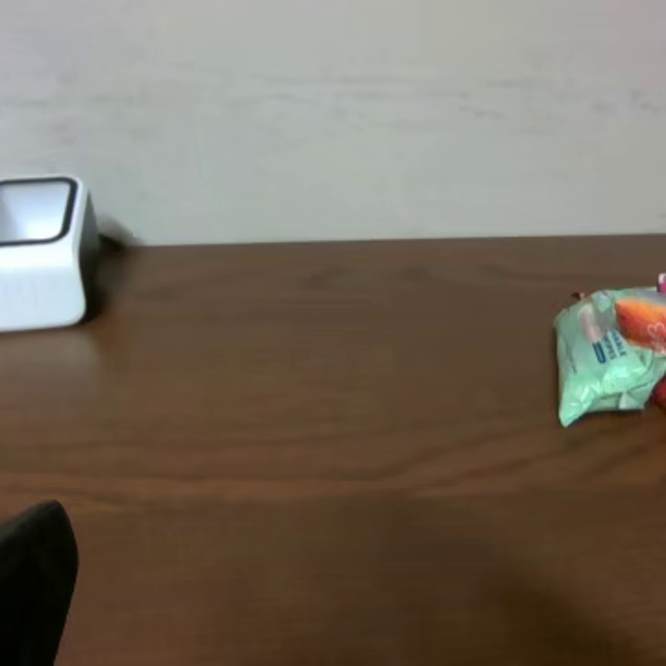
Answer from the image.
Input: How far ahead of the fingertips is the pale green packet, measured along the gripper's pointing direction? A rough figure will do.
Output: 26 cm
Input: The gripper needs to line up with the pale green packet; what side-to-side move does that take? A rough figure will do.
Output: Right 15 cm
